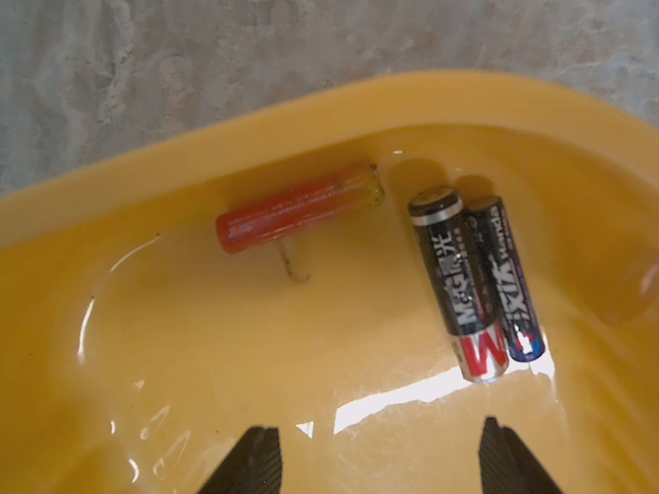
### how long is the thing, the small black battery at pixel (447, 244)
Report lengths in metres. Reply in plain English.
The estimated length of the small black battery at pixel (447, 244) is 0.051 metres.

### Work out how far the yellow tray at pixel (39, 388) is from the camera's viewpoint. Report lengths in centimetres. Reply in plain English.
The estimated depth of the yellow tray at pixel (39, 388) from the camera is 11.3 centimetres.

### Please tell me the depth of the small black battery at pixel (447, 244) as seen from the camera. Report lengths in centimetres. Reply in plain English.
The depth of the small black battery at pixel (447, 244) is 11.3 centimetres.

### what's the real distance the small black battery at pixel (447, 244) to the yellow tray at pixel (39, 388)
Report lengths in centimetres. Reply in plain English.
Going straight from the small black battery at pixel (447, 244) to the yellow tray at pixel (39, 388) covers 10.9 centimetres.

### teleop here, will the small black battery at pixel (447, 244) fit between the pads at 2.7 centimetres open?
yes

